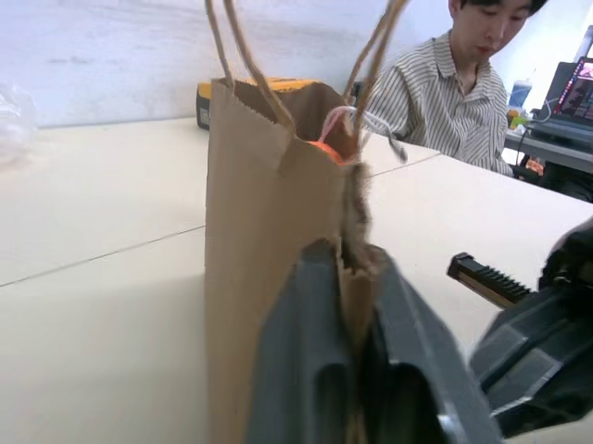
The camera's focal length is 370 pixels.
Report the depth value at pixel [504, 25].
(a) 9.7 in
(b) 17.7 in
(c) 32.5 in
(d) 59.6 in
-> c
If I'm looking through this camera, how far away is pixel [15, 147]?
(a) 17.9 in
(b) 8.8 in
-> a
Give me the range from the camera to pixel [566, 388].
(a) 9.8 in
(b) 3.8 in
(c) 6.1 in
(d) 2.4 in
-> b
Work out how far pixel [485, 68] is from the camera's viewpoint.
(a) 17.5 in
(b) 78.1 in
(c) 36.9 in
-> c
